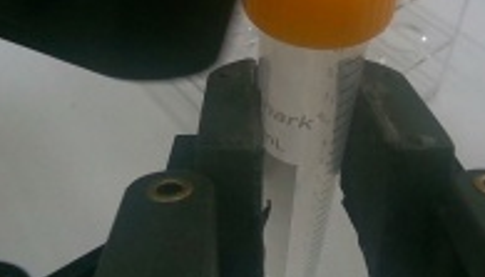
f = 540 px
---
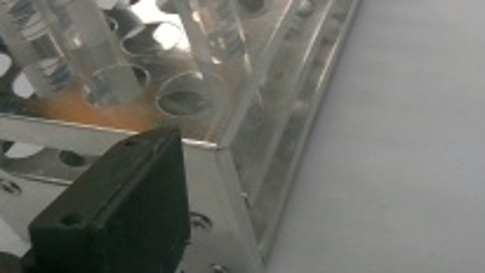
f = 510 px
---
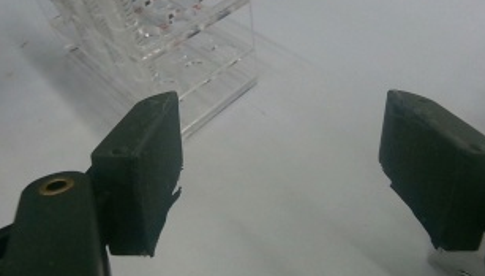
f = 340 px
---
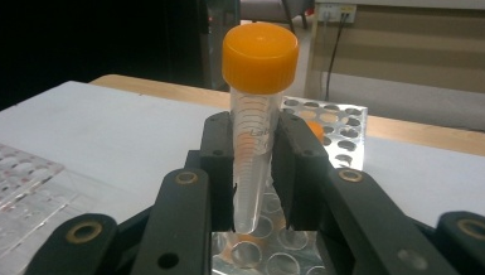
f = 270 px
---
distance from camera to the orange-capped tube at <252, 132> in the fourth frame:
8.2 cm
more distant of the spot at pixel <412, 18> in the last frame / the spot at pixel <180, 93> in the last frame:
the spot at pixel <412, 18> in the last frame
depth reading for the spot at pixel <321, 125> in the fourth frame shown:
29.4 cm
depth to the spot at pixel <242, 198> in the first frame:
7.6 cm
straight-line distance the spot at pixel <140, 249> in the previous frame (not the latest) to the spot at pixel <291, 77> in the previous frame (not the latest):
20.3 cm
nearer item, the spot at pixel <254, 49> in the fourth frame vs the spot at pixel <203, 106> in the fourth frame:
the spot at pixel <254, 49> in the fourth frame
